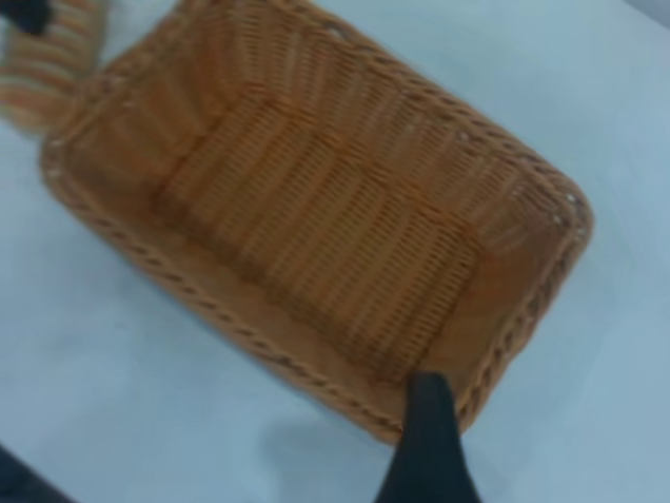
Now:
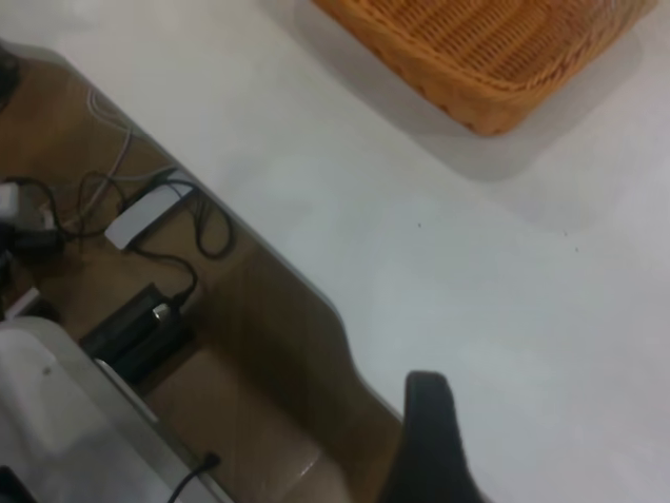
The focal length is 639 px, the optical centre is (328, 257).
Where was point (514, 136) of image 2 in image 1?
hidden
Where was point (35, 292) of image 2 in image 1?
out of view
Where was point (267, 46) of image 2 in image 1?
[129, 307]
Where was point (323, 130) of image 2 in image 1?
[207, 412]
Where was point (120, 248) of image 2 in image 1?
out of view
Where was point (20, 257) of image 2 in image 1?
out of view
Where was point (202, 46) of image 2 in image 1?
[51, 316]
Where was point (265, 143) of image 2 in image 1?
[142, 440]
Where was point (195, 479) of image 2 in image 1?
out of view
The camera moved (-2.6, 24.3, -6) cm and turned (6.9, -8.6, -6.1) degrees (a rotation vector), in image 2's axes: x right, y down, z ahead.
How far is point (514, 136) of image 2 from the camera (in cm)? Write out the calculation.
Match in image 1: hidden, so can't triangulate
Depth by eye ~ 47.1 cm
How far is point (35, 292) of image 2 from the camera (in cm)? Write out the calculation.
Match in image 1: out of view, so can't triangulate
Depth by eye ~ 133.9 cm
